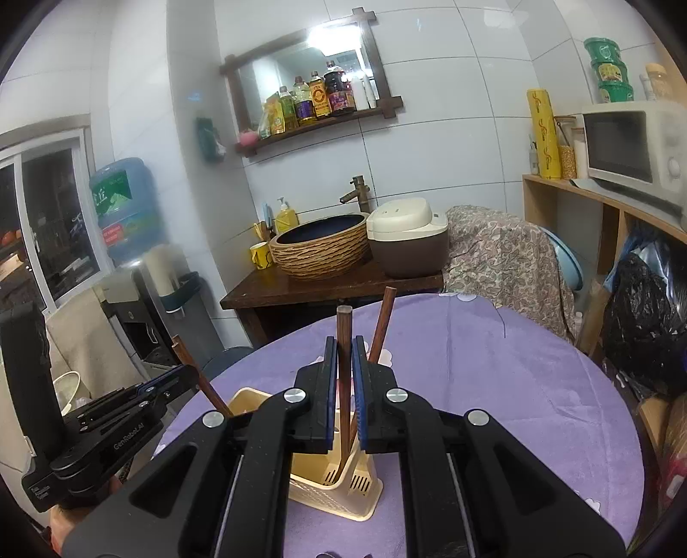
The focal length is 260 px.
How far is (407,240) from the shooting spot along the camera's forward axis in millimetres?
665

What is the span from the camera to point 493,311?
0.472 metres

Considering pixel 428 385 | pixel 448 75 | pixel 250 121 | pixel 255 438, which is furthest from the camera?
pixel 250 121

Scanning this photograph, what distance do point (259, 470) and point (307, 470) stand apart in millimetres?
264

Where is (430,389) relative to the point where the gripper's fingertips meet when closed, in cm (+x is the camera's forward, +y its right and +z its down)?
(23.7, 13.2, 13.7)

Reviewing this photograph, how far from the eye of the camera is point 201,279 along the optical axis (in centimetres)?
98.8

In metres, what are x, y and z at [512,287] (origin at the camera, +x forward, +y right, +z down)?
(0.674, 0.503, 0.032)

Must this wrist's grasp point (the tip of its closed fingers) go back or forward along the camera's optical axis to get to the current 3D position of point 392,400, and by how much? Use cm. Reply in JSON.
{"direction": "back", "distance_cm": 5.3}

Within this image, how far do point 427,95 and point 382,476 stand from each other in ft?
4.015

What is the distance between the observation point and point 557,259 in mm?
629

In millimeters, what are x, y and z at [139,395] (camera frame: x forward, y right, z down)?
(133, -147, 86)

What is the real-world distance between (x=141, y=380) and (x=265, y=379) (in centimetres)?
96.1

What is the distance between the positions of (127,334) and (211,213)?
25.99 inches

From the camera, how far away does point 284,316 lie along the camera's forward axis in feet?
3.816

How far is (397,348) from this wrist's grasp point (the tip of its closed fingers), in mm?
368

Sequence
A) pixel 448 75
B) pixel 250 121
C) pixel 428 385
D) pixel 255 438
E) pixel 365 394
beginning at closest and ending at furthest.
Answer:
pixel 255 438 → pixel 365 394 → pixel 428 385 → pixel 448 75 → pixel 250 121

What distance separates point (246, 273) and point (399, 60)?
3.840 feet

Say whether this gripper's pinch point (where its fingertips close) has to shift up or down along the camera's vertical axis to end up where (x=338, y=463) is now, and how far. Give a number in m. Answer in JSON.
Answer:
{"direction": "down", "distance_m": 0.186}

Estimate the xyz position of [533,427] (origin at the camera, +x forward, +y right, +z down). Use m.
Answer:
(0.240, 0.252, 0.200)

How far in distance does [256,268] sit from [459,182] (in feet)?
3.253

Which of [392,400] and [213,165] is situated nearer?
[392,400]

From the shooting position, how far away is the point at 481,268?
2.203 feet

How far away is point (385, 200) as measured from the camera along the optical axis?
3.672ft

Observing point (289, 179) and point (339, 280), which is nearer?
point (339, 280)

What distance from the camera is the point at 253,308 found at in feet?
3.084

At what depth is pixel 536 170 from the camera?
0.859m

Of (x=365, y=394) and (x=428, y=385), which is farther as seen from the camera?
(x=428, y=385)
